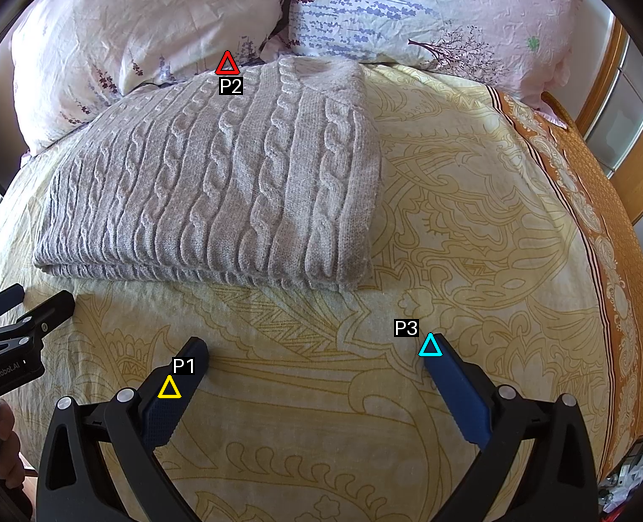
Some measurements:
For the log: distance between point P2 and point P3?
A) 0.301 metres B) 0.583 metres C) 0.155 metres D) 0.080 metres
A

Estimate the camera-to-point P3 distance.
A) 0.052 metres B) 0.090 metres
B

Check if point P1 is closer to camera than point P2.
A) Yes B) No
A

